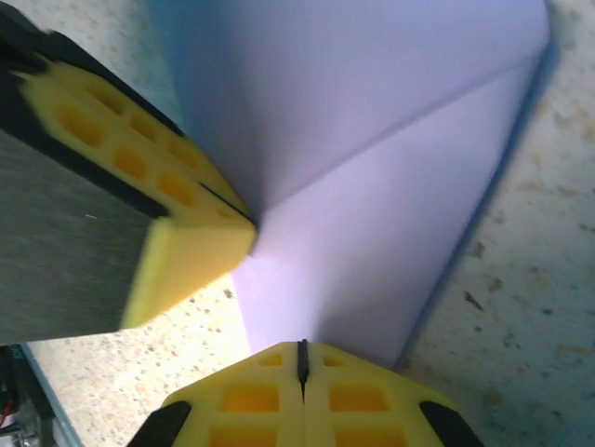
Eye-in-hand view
1. distance from camera to point column 545, row 160, in inches?
It's 2.4 inches away.
2. How far into the scene is point column 355, row 155, counting from the camera, in inches?
3.3 inches or so.
3. camera distance: point column 79, row 283 less than point column 189, row 357?
Yes
4. distance point column 545, row 160 and point column 364, row 48
Answer in inches.
I'd say 1.7 inches.
5. In this photo, does point column 364, row 48 lie less than 7 inches from the point the shot was taken from?
Yes
6. Work out how far point column 72, row 324 is from the camera's viewpoint. Answer in inches.
Maybe 3.2 inches.
7. What is the Euclidean distance between point column 338, row 46 and point column 355, row 155, in inches?
Best guess: 1.0 inches.
